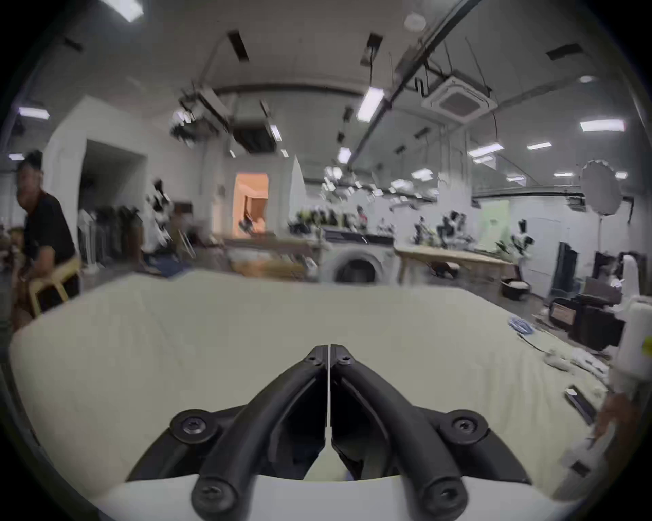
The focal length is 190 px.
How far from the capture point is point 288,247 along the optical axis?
1.54 meters

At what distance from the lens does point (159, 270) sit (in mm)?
746

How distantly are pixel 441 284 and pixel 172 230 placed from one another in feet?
20.51

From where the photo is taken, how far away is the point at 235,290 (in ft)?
2.59

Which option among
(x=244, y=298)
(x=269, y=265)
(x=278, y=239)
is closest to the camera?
(x=244, y=298)

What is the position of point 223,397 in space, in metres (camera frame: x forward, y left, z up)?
(0.256, 0.181, -0.243)

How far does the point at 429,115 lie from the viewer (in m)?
4.83

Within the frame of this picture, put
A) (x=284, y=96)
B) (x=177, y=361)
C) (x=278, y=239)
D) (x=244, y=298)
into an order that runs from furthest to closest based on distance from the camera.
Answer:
(x=284, y=96) → (x=278, y=239) → (x=244, y=298) → (x=177, y=361)

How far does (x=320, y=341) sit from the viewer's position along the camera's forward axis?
497mm

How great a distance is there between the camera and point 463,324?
2.002 feet

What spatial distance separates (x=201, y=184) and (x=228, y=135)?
189.1 centimetres

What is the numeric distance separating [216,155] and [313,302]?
627.6cm

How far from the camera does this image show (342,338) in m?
0.52

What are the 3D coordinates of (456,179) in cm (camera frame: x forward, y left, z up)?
(545.9, -460.0, 288.5)

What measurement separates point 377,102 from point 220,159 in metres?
4.83

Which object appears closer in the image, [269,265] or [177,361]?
[177,361]

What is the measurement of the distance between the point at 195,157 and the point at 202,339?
6708mm

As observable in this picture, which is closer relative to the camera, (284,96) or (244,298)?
(244,298)

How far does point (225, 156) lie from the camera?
5.24 metres

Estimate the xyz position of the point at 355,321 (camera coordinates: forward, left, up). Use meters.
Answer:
(0.636, -0.101, -0.208)

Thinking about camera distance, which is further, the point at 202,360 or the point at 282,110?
the point at 282,110

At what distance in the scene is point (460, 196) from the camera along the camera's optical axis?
5.53 meters

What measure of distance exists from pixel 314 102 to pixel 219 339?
753.9cm
